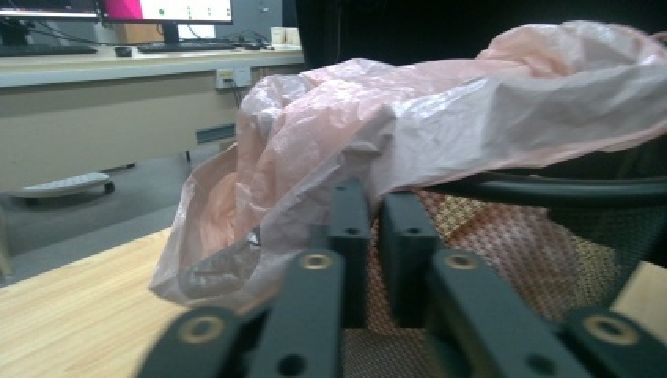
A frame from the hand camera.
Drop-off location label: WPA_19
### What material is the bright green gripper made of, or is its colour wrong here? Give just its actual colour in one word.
Black

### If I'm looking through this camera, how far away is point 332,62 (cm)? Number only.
155

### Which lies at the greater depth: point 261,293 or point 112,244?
point 112,244

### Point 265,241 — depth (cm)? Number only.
14

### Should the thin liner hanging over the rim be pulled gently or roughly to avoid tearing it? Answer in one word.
Gently

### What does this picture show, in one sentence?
A dark gripper is in front of a mesh basket lined with a thin pinkish plastic bag on a wooden surface, with a desk and monitors in the background.

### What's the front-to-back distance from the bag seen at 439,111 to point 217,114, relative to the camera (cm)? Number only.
149

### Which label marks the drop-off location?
The drop-off location is labelled WPA_19.

